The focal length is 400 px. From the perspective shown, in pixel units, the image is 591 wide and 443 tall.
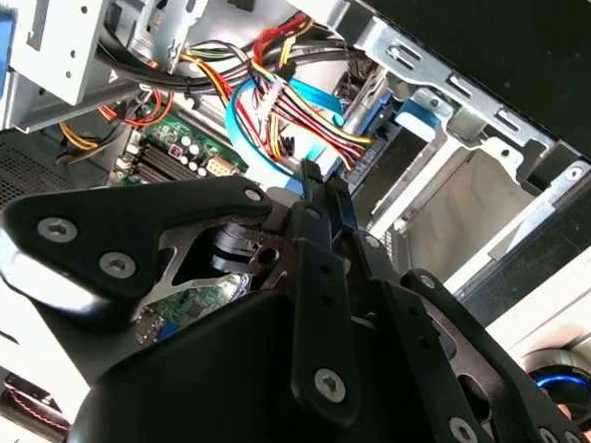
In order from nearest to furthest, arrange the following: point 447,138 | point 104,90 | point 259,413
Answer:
point 259,413, point 447,138, point 104,90

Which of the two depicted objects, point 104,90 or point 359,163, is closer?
point 359,163

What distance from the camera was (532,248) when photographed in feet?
0.53

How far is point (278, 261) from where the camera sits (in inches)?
4.51

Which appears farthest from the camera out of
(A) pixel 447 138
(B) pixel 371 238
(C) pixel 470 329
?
(A) pixel 447 138

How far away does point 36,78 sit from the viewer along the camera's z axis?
17.9cm

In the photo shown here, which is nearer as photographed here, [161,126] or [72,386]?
[72,386]

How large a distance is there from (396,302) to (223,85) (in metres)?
0.20

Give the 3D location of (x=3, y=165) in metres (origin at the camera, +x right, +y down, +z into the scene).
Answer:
(-0.240, -0.046, 0.321)

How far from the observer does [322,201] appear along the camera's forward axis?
0.14 metres

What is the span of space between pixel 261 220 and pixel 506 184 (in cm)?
16.7

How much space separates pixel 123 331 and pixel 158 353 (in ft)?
0.04

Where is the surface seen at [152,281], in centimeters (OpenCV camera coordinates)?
(-2.6, 1.1, 7.3)

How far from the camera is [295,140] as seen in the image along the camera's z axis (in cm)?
31.9

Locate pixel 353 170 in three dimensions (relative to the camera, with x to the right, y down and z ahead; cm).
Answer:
(2.6, -2.2, 17.5)

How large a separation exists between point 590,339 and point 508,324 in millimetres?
75

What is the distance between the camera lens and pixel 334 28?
14.3 centimetres

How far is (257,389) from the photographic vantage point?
67mm

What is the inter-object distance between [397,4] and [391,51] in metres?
0.02

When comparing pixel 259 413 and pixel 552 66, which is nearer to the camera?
pixel 259 413

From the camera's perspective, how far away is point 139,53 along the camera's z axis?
0.889 feet

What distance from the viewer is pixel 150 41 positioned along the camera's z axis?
0.26 metres

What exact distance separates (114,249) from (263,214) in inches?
1.83
